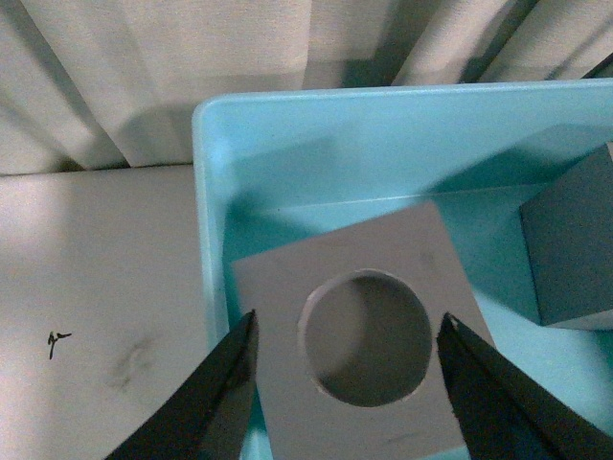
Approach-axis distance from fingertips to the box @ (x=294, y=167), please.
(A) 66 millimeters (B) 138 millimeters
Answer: B
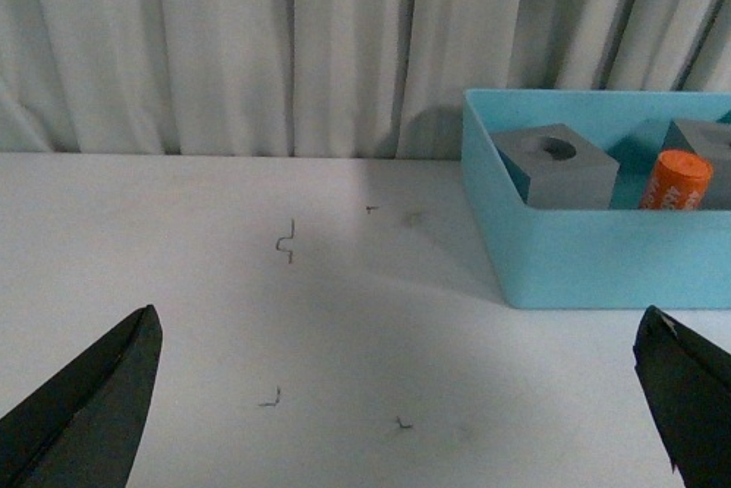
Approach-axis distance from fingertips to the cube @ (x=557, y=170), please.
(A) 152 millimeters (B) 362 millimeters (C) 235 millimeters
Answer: B
